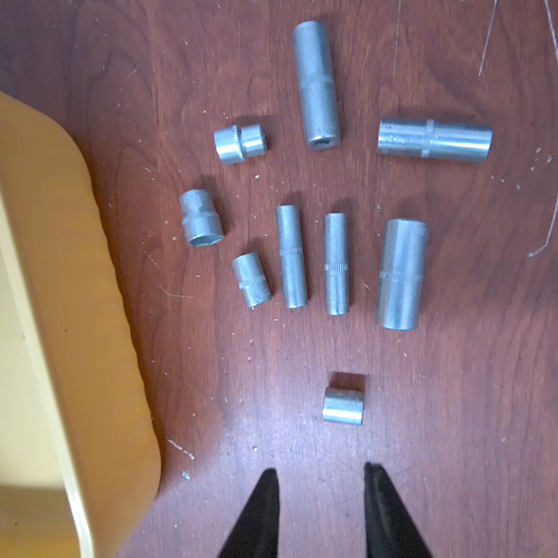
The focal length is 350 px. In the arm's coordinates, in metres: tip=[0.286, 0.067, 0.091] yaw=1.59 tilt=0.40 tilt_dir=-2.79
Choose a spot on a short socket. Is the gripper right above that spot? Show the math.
Short socket: at (201, 220)
Where the gripper would land: (352, 389)
Offset right in the image ≈ -0.073 m
Offset up in the image ≈ 0.076 m
Image right, in the arm's axes = (cos(yaw), sin(yaw)) = (cos(1.59), sin(1.59)) = (-0.019, 1.000)
Image up, in the arm's axes = (-sin(yaw), cos(yaw)) = (-1.000, -0.019)
Move = offset right × image right + offset up × image up = -0.073 × (-0.019, 1.000) + 0.076 × (-1.000, -0.019) = (-0.075, -0.074) m
Goal = tip + move = (0.286, 0.067) + (-0.075, -0.074) = (0.211, -0.007) m
Length of the move = √((-0.075)² + (-0.074)²) = 0.105 m
Lined up (within 0.02 m)? 0.105 ≥ 0.02, so no
